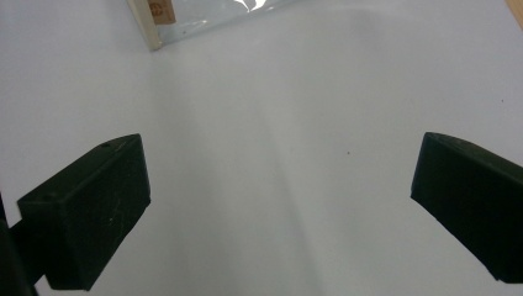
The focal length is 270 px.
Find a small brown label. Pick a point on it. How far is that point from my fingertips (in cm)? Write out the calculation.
Where the fingertips would meet: pixel (282, 163), depth: about 11.2 cm
Small brown label: pixel (164, 17), depth: about 22.0 cm
Ahead = object depth - fingertip depth = 22.0 - 11.2 = 10.8 cm
Right of the fingertips: about -8.8 cm
Down from the fingertips: about -11.4 cm
Straight-line distance = sqrt(ahead^2 + right^2 + down^2) = sqrt(10.8^2 + (-8.8)^2 + (-11.4)^2) = 18.0 cm
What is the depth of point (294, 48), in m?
0.252
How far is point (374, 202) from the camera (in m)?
0.230
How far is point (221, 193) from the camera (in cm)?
23.1
